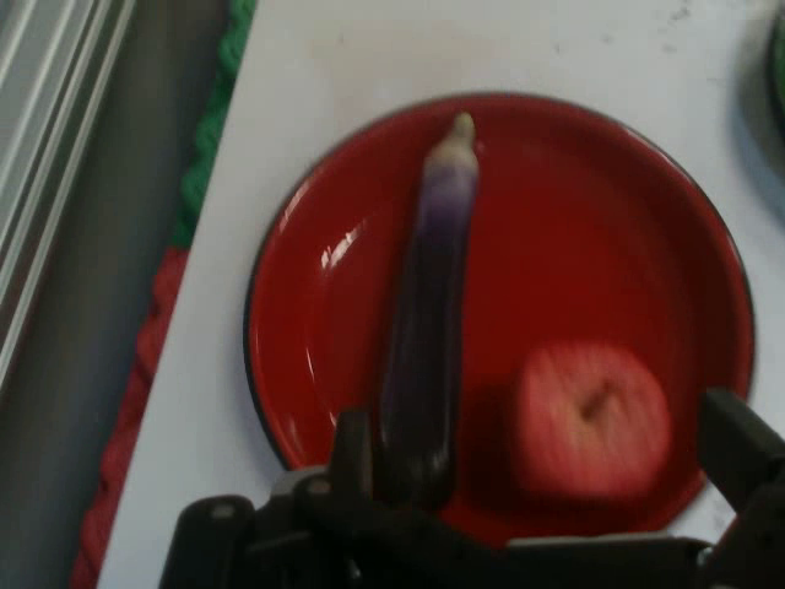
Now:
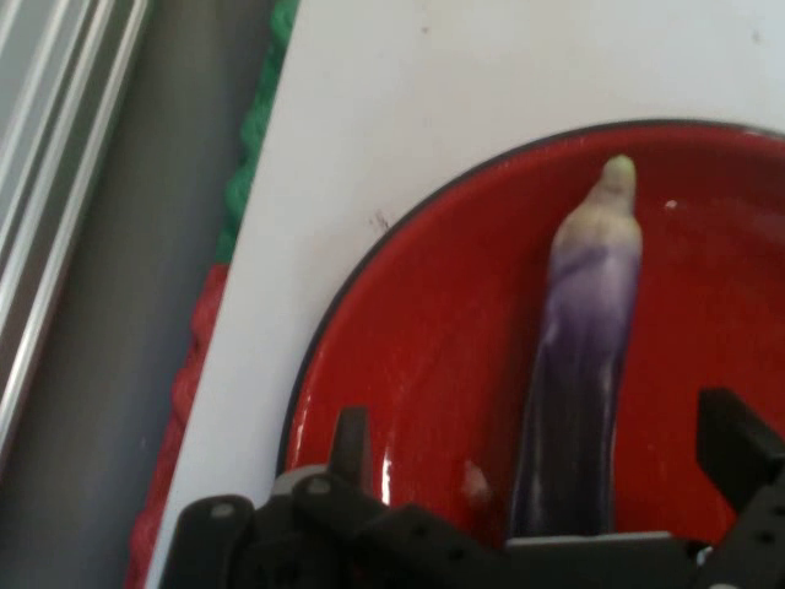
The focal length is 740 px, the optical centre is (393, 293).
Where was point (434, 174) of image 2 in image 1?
[344, 131]
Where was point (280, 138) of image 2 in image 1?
[233, 106]
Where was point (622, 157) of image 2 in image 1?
[465, 114]
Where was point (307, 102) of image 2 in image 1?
[252, 82]
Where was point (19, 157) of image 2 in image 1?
[37, 114]
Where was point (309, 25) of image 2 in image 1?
[254, 30]
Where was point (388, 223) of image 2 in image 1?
[311, 163]
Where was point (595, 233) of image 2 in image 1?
[448, 160]
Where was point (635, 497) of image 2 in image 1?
[475, 330]
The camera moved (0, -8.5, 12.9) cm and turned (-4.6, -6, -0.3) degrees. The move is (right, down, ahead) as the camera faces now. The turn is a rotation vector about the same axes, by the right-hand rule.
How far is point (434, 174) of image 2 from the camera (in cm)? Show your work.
Match in image 1: (344, 131)
Lens distortion: small
With the camera's turn undone = (344, 131) rotated by (4.6, 6, 0.3) degrees = (422, 68)
Disparity in y = 68 − 174 = -106 px
Pixels from centre = 68 − 293 = -225 px
Depth = (focal length × move down − pixels from centre × move ahead) / disparity = (740 × (-8.5) − (-225) × 12.9) / (-106) = (-6290 − (-2902.5)) / (-106) = -3387.5 / (-106) = 32.0 cm
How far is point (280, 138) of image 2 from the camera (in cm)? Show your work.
Match in image 1: (233, 106)
Lens distortion: small
With the camera's turn undone = (233, 106) rotated by (4.6, 6, 0.3) degrees = (311, 44)
Disparity in y = 44 − 138 = -94 px
Pixels from centre = 44 − 293 = -249 px
Depth = (focal length × move down − pixels from centre × move ahead) / disparity = (740 × (-8.5) − (-249) × 12.9) / (-94) = (-6290 − (-3212.1)) / (-94) = -3077.9 / (-94) = 32.7 cm
